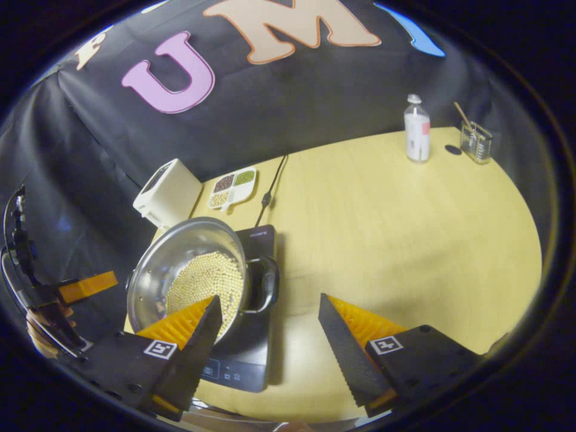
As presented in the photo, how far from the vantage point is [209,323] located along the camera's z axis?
104 millimetres

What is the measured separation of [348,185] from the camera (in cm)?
43.6

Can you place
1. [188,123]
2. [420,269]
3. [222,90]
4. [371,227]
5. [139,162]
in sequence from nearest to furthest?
[420,269]
[371,227]
[222,90]
[188,123]
[139,162]

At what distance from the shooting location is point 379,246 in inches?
12.22

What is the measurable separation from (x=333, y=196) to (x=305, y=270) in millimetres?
202

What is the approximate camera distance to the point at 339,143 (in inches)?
22.11

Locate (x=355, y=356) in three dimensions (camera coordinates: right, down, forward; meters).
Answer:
(0.037, 0.079, 0.067)

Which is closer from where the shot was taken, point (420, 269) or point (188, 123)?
point (420, 269)

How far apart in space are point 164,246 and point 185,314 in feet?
0.885

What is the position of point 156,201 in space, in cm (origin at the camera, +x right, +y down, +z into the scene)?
(-37.2, -5.1, 45.5)

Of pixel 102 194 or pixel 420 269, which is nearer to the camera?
pixel 420 269

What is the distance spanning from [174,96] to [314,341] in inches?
28.68

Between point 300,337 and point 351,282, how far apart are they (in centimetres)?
13.1

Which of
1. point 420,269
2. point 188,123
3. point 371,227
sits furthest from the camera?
point 188,123

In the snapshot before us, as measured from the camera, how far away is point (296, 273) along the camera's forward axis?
335mm

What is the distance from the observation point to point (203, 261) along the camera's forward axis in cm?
31.9

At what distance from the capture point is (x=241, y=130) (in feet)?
1.680

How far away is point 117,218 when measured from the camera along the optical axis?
1.877ft

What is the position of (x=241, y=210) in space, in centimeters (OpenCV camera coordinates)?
(-12.4, -1.6, 50.5)

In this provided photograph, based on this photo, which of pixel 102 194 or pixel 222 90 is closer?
pixel 222 90

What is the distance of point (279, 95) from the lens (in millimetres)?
422

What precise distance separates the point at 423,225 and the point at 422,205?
0.057 m

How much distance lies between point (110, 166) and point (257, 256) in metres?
0.806
